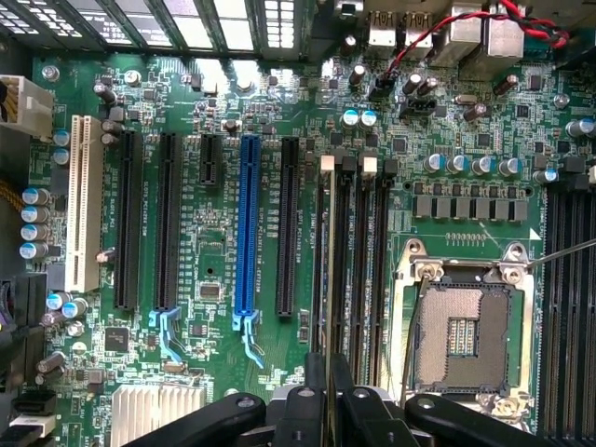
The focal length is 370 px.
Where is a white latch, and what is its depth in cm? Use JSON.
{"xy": [328, 165], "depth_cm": 17.5}
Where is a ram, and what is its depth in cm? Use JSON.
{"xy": [328, 271], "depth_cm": 19.1}
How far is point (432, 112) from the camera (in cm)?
19.2
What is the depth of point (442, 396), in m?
0.194
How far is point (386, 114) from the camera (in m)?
0.195
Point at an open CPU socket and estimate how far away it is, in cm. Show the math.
Position in the image: (462, 326)
Edges: (391, 331), (531, 336)
Apparent size = sqrt((531 - 391)**2 + (336 - 331)**2) = 140 px
Real size ~ 7.7 cm
Depth = focal length * real size / apparent size = 370 * 7.7 / 140 = 20.4 cm
